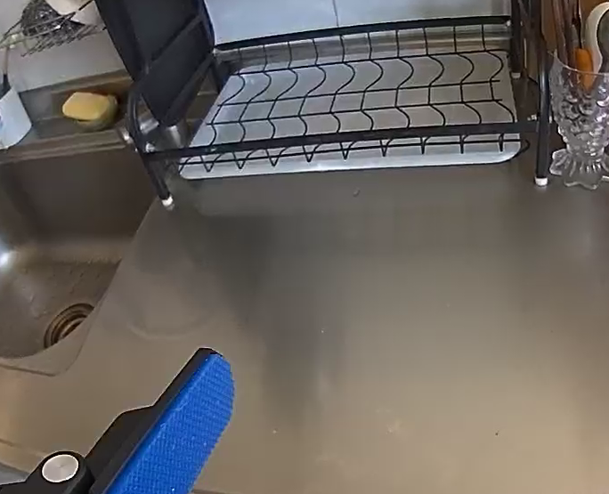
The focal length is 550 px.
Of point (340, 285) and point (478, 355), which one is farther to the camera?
point (340, 285)

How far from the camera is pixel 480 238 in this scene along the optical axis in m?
0.46

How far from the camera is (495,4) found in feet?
2.00

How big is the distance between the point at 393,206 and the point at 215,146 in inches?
7.17

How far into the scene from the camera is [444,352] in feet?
1.29

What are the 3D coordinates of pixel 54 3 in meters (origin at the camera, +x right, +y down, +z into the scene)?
(-0.323, -0.278, 0.573)

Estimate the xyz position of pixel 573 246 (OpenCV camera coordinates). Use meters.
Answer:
(0.228, 0.002, 0.427)

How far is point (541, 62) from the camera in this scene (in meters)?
0.41

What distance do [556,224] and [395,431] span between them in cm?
23.9

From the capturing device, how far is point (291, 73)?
682 mm

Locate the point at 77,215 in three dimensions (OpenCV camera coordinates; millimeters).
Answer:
(-406, -46, 908)

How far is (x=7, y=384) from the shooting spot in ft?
1.58

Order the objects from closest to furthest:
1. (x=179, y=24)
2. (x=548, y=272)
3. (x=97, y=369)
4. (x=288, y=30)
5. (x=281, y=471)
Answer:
(x=281, y=471)
(x=548, y=272)
(x=97, y=369)
(x=179, y=24)
(x=288, y=30)

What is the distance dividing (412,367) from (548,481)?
131mm

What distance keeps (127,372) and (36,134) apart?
1.973 ft

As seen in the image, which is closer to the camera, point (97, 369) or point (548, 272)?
point (548, 272)

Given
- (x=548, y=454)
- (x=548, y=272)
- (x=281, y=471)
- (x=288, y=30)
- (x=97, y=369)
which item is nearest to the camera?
(x=548, y=454)

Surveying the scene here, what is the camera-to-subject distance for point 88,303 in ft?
2.89

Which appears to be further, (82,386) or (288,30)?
(288,30)

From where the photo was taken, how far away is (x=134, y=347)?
476mm

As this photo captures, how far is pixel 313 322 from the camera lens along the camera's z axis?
17.57 inches

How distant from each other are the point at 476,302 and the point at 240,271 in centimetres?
21.7

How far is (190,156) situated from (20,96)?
0.57 meters
